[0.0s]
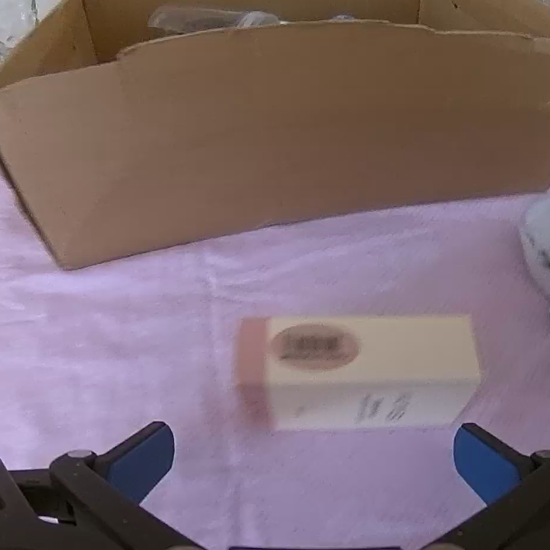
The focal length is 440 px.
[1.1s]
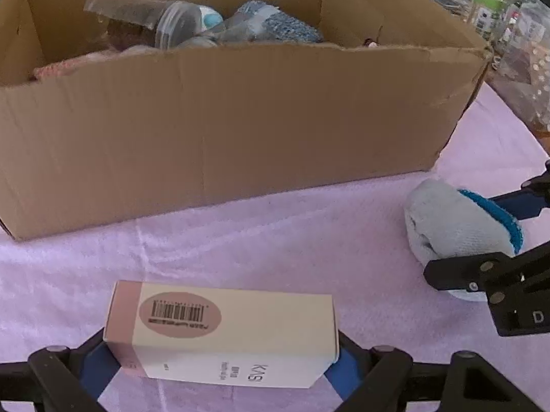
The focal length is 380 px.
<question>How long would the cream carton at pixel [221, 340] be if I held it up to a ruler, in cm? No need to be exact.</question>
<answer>8 cm</answer>
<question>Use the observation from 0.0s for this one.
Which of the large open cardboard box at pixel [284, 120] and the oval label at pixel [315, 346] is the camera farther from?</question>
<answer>The large open cardboard box</answer>
